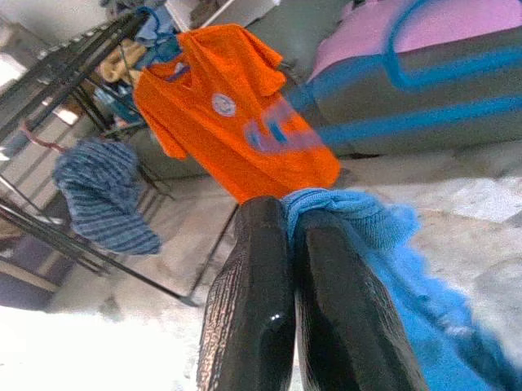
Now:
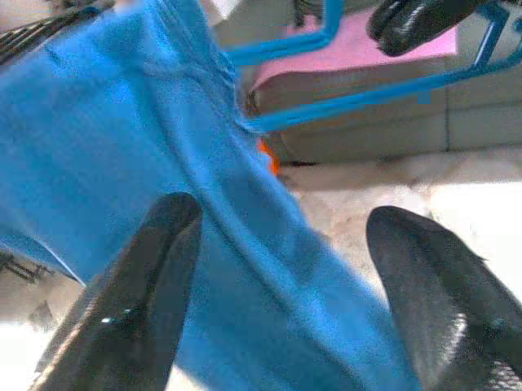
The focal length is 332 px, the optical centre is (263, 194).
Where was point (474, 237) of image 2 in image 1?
out of view
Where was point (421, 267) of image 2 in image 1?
on the gripper
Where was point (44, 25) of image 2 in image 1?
[101, 30]
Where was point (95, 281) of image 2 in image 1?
on the gripper
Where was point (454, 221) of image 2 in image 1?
out of view
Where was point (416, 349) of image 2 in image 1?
on the gripper
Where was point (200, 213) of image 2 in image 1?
on the gripper
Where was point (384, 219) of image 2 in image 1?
on the gripper
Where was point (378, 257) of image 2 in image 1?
on the gripper
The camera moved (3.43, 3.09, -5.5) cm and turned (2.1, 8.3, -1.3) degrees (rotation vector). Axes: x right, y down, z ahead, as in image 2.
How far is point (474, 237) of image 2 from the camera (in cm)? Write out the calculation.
Match in image 1: out of view, so can't triangulate
Depth ≈ 84.9 cm
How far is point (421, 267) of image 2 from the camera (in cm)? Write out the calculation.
Match in image 1: it moves with the camera, so can't triangulate
Depth ≈ 7.0 cm
